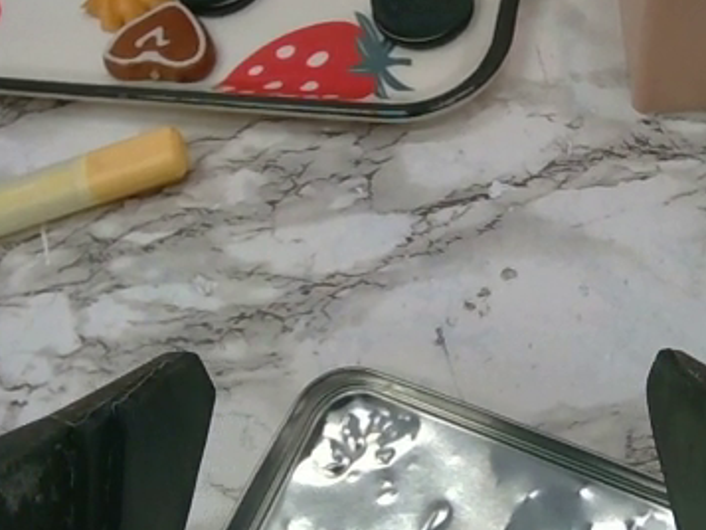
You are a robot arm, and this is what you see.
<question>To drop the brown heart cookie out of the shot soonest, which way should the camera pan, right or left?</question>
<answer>right</answer>
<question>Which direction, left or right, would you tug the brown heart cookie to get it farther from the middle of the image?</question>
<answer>left</answer>
